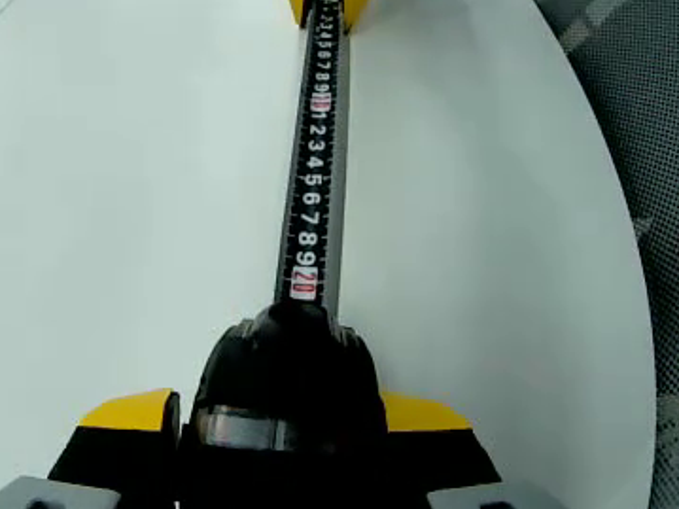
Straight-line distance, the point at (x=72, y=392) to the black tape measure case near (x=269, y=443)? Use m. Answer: 0.129 meters
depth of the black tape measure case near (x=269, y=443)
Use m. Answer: 0.080 meters
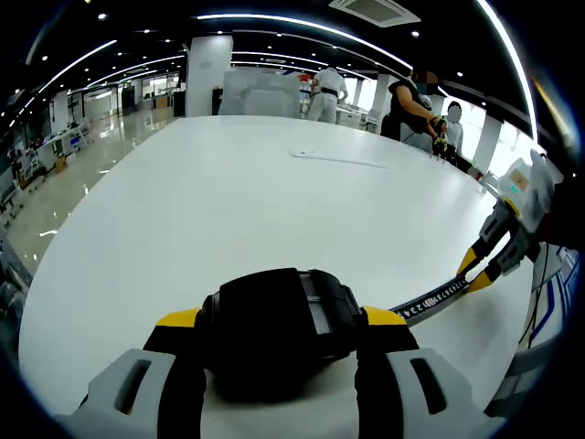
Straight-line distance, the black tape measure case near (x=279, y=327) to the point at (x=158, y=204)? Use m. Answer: 0.267 meters
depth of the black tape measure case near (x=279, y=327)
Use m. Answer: 0.064 meters
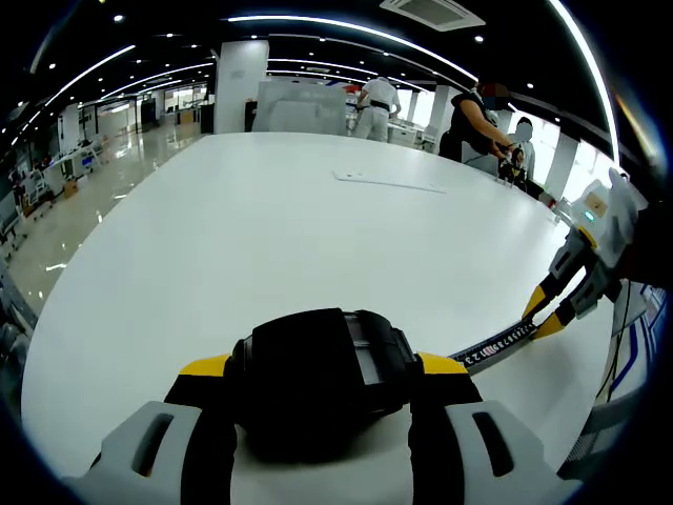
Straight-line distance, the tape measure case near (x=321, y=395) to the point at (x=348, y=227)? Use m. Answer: 0.253 meters
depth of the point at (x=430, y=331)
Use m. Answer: 0.184 meters
